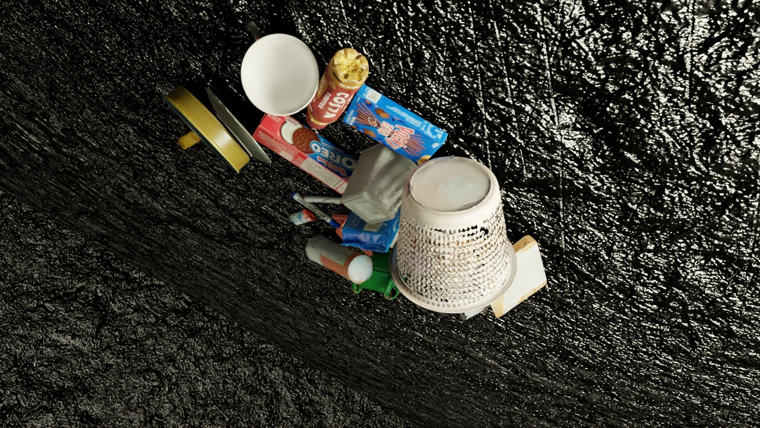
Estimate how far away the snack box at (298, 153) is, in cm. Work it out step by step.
Edges: (261, 120), (350, 177)
True size ≈ 19.8 cm
Size in the image = √((350 - 261)² + (177 - 120)²) = 106 px
Focal length ≈ 540 px
Distance = focal length × true size / size in the image = 540 × 19.8 / 106 = 100.9 cm
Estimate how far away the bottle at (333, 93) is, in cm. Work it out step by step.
Edges: (358, 52), (312, 127)
True size ≈ 13.7 cm
Size in the image = √((358 - 312)² + (127 - 52)²) = 88 px
Distance = focal length × true size / size in the image = 540 × 13.7 / 88 = 84.1 cm
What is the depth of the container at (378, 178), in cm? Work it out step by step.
Edges: (393, 150), (362, 219)
True size ≈ 13.5 cm
Size in the image = √((393 - 362)² + (219 - 150)²) = 76 px
Distance = focal length × true size / size in the image = 540 × 13.5 / 76 = 95.9 cm
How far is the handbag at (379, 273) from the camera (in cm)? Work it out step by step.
Edges: (390, 251), (390, 299)
True size ≈ 11.9 cm
Size in the image = 299 - 251 = 48 px
Distance = focal length × true size / size in the image = 540 × 11.9 / 48 = 133.9 cm
